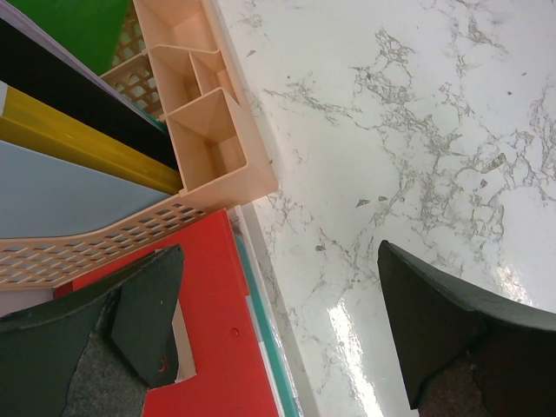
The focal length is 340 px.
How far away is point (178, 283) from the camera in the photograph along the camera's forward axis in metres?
0.143

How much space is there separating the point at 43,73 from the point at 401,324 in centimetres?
24.9

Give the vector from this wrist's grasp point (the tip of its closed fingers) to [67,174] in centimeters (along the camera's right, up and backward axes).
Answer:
(-13.9, 4.2, -7.2)

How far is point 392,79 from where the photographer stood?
35.7 centimetres

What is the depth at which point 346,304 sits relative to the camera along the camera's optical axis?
33.1cm

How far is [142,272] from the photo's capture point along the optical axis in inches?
4.25

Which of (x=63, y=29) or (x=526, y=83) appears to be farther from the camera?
(x=63, y=29)

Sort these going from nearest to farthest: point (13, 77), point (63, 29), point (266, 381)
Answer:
point (13, 77) → point (266, 381) → point (63, 29)

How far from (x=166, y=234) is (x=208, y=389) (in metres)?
0.168

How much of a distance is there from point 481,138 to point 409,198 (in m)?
0.088

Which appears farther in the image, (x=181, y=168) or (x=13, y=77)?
(x=181, y=168)

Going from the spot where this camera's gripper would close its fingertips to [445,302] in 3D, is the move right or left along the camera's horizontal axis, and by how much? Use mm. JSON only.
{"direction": "right", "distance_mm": 44}

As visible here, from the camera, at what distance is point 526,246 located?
29.7cm

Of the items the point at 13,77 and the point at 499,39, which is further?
the point at 499,39

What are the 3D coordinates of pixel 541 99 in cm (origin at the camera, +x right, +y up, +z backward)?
(24.1, 10.3, -31.4)

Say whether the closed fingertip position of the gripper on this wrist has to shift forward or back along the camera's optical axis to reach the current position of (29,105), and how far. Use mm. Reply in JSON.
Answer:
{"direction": "forward", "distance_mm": 38}

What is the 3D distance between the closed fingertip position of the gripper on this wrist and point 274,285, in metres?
0.214

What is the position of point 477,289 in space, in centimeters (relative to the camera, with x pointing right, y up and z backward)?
(5.3, -2.2, -9.2)

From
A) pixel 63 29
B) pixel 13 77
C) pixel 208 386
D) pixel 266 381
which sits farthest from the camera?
pixel 63 29

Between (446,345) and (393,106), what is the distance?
309 mm

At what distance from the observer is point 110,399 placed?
3.42 inches

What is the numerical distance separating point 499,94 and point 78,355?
38.5cm

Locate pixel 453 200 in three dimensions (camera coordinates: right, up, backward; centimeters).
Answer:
(16.2, 0.9, -32.0)

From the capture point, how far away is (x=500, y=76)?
327 millimetres

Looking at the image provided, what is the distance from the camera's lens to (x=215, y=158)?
0.394m

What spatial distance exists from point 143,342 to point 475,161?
0.324m

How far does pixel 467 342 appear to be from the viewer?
77 mm
